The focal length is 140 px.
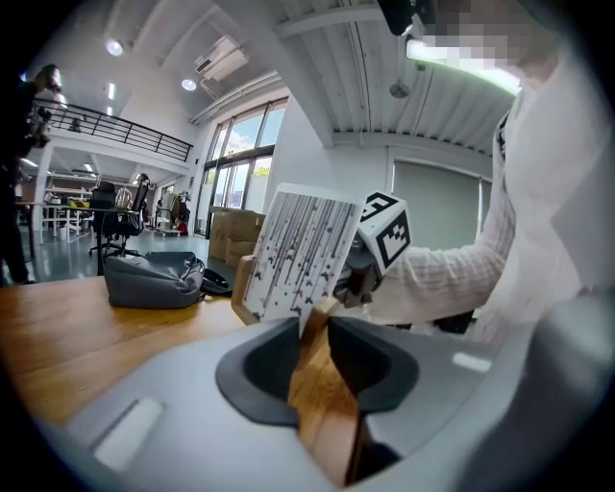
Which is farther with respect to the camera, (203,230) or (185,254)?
(203,230)

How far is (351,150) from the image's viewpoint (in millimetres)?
2219

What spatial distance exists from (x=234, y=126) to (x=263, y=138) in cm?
169.2

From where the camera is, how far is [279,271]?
0.377 feet

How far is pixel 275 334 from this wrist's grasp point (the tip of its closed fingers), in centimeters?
4.8

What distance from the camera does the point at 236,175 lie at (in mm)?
3542

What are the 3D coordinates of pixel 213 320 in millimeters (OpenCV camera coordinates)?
(-271, 207, 336)

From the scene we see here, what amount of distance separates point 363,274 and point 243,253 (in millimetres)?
2184

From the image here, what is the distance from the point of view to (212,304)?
0.407 m

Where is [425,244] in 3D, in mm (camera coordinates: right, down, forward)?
(1911, -34, 2066)

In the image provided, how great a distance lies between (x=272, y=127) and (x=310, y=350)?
14.495 feet

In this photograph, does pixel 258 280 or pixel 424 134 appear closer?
pixel 258 280

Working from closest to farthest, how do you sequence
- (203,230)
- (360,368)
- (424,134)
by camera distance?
(360,368), (424,134), (203,230)

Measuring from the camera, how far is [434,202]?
1963 millimetres

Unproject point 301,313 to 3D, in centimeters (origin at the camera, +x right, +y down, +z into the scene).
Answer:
(-0.7, 5.1, 10.3)

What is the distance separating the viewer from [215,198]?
12.629 feet

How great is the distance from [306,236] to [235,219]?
7.605 feet

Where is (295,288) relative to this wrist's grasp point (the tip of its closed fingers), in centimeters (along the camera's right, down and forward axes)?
(-2.0, -2.1, -0.2)

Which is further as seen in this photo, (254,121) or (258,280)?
(254,121)

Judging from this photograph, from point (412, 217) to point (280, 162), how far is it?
8.889 ft

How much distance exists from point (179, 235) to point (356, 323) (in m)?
5.551

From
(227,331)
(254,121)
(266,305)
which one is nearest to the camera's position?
(266,305)

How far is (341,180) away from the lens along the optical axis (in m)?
2.308

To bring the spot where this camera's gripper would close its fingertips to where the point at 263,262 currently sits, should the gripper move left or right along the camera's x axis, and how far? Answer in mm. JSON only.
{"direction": "left", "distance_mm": 49}

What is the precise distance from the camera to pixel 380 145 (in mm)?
2015

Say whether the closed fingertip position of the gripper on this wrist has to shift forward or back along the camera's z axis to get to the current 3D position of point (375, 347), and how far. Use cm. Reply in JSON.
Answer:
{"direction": "back", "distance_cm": 5.3}

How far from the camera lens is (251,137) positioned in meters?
3.292
